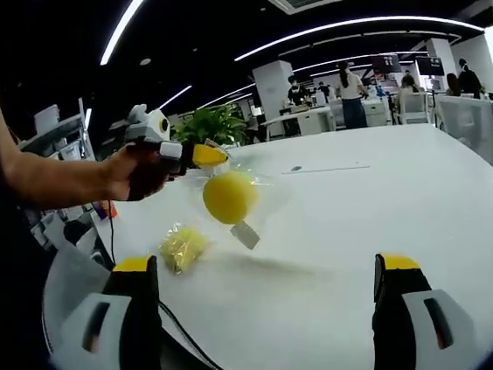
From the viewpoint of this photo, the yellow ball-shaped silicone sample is 25.2 centimetres away.
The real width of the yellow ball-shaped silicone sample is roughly 7.6 centimetres.
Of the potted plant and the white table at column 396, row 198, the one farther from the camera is the potted plant.
